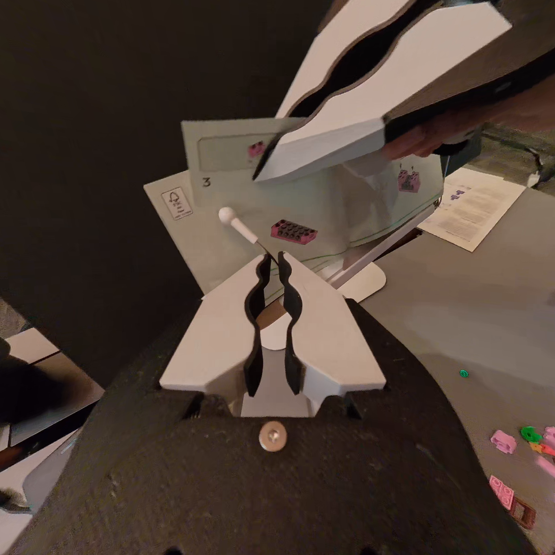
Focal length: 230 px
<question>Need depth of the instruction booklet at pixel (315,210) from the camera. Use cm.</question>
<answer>16.3 centimetres</answer>
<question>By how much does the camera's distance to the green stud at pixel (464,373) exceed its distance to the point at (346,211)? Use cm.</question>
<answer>8.3 centimetres</answer>
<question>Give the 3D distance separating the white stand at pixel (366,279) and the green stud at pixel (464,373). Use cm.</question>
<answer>16.3 centimetres</answer>
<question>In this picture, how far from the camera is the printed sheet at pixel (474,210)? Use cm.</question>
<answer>45.9 centimetres</answer>
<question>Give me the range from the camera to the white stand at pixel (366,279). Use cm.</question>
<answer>36.4 centimetres</answer>
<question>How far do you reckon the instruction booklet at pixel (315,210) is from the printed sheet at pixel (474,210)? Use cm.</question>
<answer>47.6 centimetres</answer>
